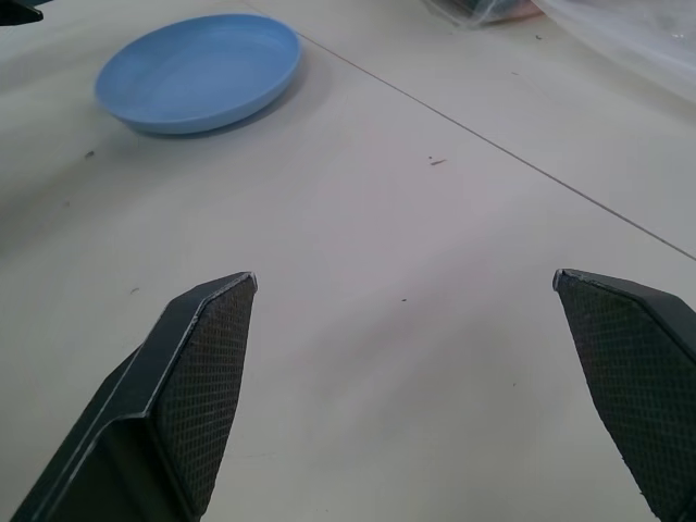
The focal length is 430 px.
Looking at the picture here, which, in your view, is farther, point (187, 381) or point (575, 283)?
point (575, 283)

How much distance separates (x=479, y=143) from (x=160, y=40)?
0.353 meters

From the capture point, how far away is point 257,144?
369 millimetres

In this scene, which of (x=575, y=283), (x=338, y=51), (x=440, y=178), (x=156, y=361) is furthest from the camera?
(x=338, y=51)

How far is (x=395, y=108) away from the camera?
39.2cm

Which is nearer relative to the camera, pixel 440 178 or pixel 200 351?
pixel 200 351

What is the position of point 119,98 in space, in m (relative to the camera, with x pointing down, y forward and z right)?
(-0.161, 0.421, -0.222)

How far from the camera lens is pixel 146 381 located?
6.1 cm

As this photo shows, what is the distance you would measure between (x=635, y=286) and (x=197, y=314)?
0.263ft

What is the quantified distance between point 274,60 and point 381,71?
0.357 ft

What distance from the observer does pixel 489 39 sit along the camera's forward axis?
17.90 inches

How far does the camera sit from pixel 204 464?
70mm

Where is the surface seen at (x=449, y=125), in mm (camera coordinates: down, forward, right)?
(-117, 371, 92)

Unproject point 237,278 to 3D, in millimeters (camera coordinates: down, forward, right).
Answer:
(4, 91, -22)

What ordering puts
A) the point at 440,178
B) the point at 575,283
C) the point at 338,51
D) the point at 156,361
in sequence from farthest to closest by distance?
the point at 338,51, the point at 440,178, the point at 575,283, the point at 156,361

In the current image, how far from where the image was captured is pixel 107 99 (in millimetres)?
404

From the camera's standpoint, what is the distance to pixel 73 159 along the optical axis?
37.5 centimetres

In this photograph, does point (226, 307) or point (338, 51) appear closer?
point (226, 307)

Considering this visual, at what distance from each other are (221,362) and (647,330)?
74 millimetres

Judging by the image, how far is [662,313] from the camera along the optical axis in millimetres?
70

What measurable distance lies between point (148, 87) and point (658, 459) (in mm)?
497

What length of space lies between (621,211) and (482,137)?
12.2 cm

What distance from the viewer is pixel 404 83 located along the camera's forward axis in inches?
16.43
